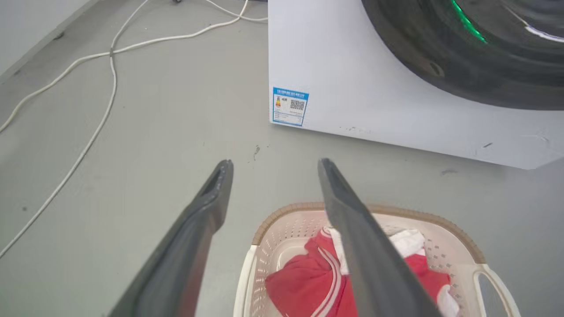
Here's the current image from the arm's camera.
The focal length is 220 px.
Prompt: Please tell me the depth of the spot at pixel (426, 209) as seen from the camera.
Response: 0.449 m

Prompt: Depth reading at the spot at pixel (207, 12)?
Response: 0.814 m

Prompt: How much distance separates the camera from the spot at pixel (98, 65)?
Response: 0.665 m

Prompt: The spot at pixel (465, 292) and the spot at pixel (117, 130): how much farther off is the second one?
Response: 0.272 m

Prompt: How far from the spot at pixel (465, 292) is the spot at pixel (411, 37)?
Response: 0.338 m

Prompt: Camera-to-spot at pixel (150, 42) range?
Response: 0.721 m

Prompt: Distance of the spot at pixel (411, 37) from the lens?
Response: 0.244 m

